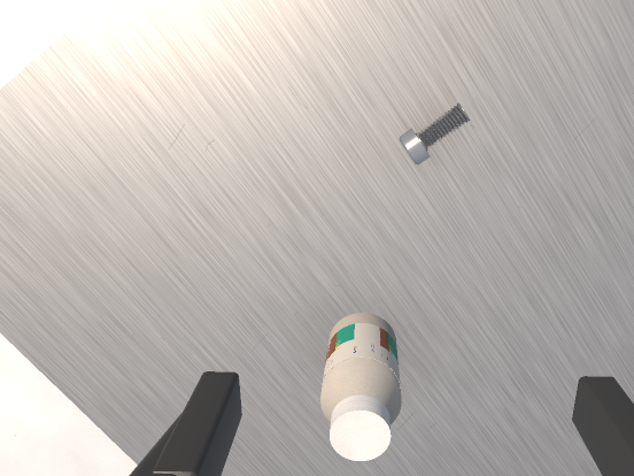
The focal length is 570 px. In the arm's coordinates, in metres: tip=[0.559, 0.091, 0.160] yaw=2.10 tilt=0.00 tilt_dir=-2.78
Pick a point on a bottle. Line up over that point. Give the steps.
Bottle: at (361, 386)
Spot straight below the gripper: (385, 197)
Error right in the image ≈ -0.012 m
Error up in the image ≈ -0.079 m
Image right, in the arm's axes = (cos(yaw), sin(yaw)) = (cos(2.10), sin(2.10)) = (-0.505, 0.863)
Image up, in the arm's axes = (-sin(yaw), cos(yaw)) = (-0.863, -0.505)
Move = error right × image right + error up × image up = -0.012 × (-0.505, 0.863) + (-0.079) × (-0.863, -0.505) = (0.074, 0.030) m
Goal = tip + move = (0.559, 0.091) + (0.074, 0.030) = (0.633, 0.121) m
Distance to move = √(0.074² + 0.030²) = 0.080 m
Lined up to begin with (within 0.02 m)? 0.080 ≥ 0.02, so no
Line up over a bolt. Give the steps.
Bolt: at (432, 133)
Spot straight below the gripper: (385, 197)
Error right in the image ≈ 0.024 m
Error up in the image ≈ 0.038 m
Image right, in the arm's axes = (cos(yaw), sin(yaw)) = (cos(2.10), sin(2.10)) = (-0.505, 0.863)
Image up, in the arm's axes = (-sin(yaw), cos(yaw)) = (-0.863, -0.505)
Move = error right × image right + error up × image up = 0.024 × (-0.505, 0.863) + 0.038 × (-0.863, -0.505) = (-0.045, 0.002) m
Goal = tip + move = (0.559, 0.091) + (-0.045, 0.002) = (0.514, 0.093) m
Distance to move = √((-0.045)² + 0.002²) = 0.045 m
Lined up to begin with (within 0.02 m)? 0.045 ≥ 0.02, so no
